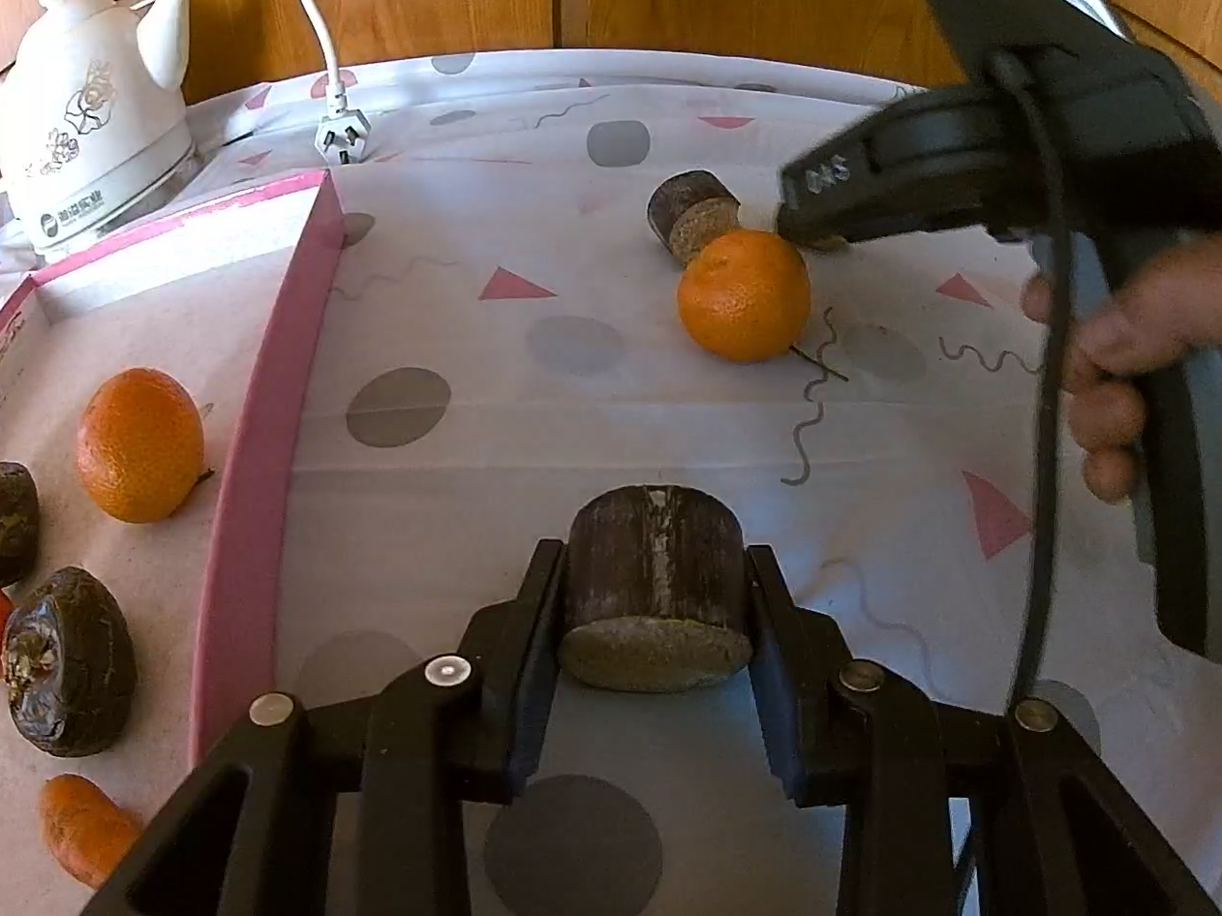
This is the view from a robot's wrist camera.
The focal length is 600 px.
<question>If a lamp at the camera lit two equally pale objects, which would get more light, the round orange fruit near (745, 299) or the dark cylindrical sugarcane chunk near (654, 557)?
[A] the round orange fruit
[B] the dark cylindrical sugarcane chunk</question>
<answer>[B] the dark cylindrical sugarcane chunk</answer>
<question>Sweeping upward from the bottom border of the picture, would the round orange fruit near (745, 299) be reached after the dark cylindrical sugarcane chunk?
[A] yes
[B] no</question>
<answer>[A] yes</answer>
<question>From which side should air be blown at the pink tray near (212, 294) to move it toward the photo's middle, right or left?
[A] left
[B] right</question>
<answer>[A] left</answer>
